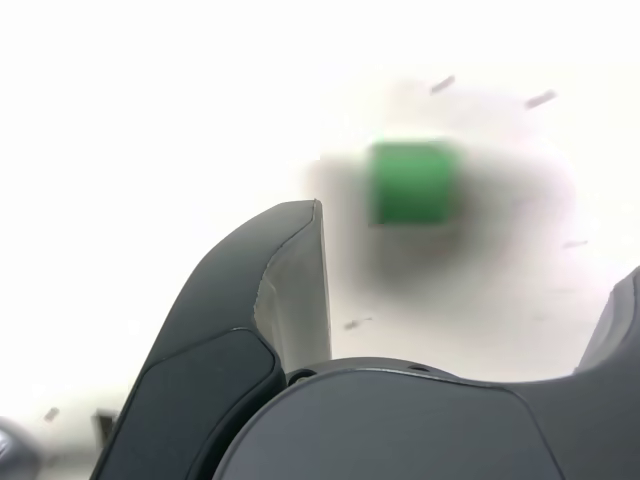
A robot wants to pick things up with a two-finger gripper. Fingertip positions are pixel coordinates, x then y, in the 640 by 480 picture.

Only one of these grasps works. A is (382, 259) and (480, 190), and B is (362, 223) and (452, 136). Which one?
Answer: B

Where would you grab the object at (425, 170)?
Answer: [[351, 181], [456, 179]]

